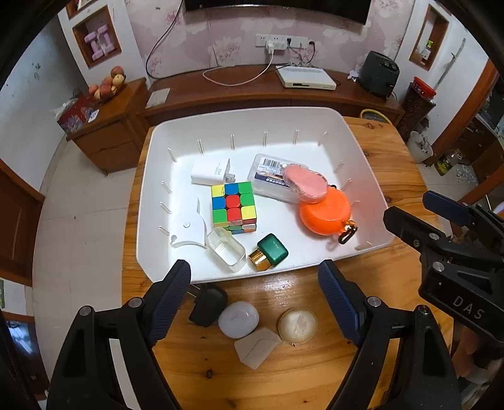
Q: The white bin seen at (358,152) — depth in m? Round it. Leave out the unit.
A: 0.25
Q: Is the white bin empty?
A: No, there are several objects inside it.
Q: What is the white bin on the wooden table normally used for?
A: Holding small items
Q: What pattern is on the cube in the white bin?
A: It has a grid of small coloured squares.
Q: Give the true size of the pink oval case seen at (304,181) along its longest axis. Give it in m. Round it. Leave out the unit.
A: 0.07
